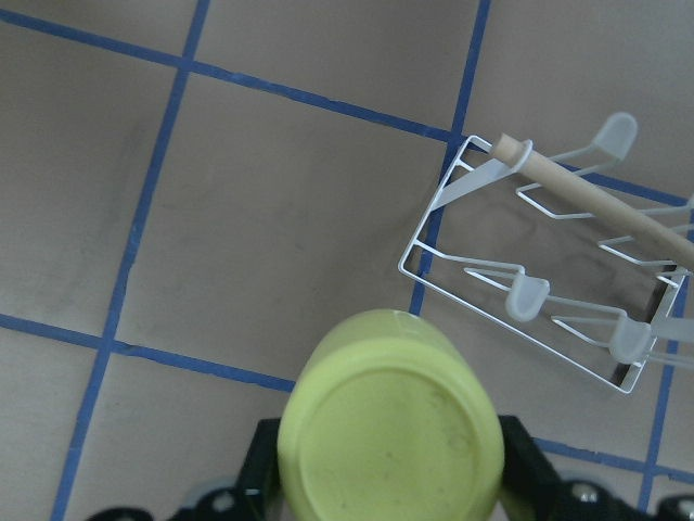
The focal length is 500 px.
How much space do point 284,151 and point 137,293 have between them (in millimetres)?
167

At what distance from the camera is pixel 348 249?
0.425m

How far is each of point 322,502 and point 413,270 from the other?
0.302 m

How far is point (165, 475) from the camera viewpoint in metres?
0.402

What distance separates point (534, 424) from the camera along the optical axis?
434 mm

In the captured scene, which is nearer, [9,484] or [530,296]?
[530,296]

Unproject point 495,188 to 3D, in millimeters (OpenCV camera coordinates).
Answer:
(127, -63, 439)

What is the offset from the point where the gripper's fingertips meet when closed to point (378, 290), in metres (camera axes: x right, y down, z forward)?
(0.013, -0.033, 0.266)

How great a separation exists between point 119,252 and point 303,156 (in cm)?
16.8

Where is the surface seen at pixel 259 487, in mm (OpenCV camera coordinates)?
(-21, 54, 119)

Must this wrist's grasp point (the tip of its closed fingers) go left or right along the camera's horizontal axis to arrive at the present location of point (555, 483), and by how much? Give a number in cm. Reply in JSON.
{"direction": "right", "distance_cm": 3.5}

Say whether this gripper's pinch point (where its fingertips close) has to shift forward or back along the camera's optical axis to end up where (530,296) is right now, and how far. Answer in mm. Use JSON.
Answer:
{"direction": "forward", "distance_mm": 119}

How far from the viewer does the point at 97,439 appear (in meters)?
0.399

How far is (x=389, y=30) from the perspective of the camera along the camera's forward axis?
1.438 ft

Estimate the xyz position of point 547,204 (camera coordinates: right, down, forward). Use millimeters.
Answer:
(174, -49, 444)

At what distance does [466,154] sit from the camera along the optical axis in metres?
0.438

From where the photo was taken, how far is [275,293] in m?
0.418

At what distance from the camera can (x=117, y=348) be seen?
0.404 metres

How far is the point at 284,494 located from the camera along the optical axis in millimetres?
145

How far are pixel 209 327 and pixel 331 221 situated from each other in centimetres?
13.2

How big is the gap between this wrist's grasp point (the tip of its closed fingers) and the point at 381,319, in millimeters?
39

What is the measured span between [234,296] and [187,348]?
0.185ft

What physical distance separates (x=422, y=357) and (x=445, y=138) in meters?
0.335

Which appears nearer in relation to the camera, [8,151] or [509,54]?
[8,151]
